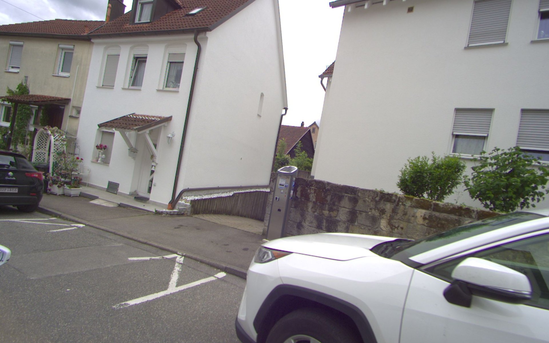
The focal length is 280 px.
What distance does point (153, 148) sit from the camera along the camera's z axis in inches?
374

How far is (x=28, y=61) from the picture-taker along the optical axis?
12.5m

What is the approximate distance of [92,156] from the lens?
11.3 m

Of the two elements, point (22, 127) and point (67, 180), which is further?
point (22, 127)

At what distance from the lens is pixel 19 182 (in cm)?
592

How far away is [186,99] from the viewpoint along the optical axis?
949 cm

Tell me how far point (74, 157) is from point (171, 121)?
510cm

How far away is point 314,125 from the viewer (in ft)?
140

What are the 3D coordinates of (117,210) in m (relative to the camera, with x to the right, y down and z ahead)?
(-4.65, 0.88, 8.28)

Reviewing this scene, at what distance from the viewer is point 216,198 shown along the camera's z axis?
10.1 metres

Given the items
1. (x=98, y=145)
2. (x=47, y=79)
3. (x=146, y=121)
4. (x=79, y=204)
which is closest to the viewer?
(x=79, y=204)

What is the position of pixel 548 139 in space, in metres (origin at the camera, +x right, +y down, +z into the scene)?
(6.07, -0.85, 6.27)

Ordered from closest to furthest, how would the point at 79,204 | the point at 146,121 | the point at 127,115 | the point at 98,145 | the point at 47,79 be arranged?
1. the point at 79,204
2. the point at 146,121
3. the point at 127,115
4. the point at 98,145
5. the point at 47,79

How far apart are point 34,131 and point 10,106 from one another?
373cm

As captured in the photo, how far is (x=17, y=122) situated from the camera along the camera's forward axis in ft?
40.5

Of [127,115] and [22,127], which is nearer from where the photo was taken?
[127,115]

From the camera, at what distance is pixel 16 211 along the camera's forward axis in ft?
23.4

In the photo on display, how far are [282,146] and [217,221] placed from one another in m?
18.6

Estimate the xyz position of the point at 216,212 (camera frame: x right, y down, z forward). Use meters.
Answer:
(-2.12, 1.16, 10.19)

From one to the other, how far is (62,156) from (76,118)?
308 cm

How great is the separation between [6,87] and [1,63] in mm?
1170

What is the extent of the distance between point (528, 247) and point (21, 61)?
17.7 meters

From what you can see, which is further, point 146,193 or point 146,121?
point 146,193
